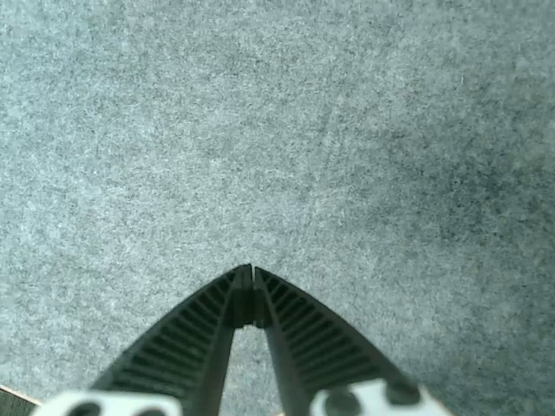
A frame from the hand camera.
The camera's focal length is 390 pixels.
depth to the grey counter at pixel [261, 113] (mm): 242
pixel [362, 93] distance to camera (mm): 233
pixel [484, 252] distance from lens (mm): 227
